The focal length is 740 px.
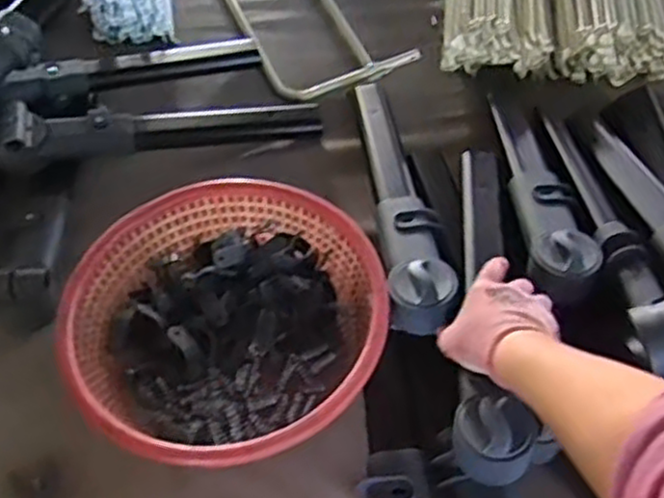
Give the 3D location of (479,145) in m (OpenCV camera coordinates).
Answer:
(0.179, -0.125, 0.893)

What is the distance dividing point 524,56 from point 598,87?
0.120m

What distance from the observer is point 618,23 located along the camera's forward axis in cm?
92.5

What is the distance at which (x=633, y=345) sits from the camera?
2.182ft

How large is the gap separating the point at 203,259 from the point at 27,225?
0.732ft

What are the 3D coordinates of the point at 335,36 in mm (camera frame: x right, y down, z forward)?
(6, -308, 1063)

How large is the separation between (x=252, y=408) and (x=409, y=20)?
641 millimetres

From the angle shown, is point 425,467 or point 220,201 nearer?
point 425,467

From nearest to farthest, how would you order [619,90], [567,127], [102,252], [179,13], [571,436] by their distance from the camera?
1. [571,436]
2. [102,252]
3. [567,127]
4. [619,90]
5. [179,13]

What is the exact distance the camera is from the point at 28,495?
705mm

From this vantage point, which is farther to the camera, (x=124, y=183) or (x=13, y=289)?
(x=124, y=183)

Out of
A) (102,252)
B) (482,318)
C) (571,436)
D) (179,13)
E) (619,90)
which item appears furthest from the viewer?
(179,13)

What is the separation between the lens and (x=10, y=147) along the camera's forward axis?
0.851 m

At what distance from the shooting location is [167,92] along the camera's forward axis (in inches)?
40.08

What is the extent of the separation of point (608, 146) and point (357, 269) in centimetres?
34.5

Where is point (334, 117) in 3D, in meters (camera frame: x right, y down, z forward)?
(0.004, -0.172, 0.967)

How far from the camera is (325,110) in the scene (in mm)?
977

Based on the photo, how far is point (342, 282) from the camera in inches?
31.07

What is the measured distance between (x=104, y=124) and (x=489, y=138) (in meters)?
0.466

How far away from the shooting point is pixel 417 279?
70.6cm

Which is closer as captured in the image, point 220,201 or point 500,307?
point 500,307

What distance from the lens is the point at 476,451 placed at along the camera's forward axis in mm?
590

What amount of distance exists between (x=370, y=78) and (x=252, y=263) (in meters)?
0.355
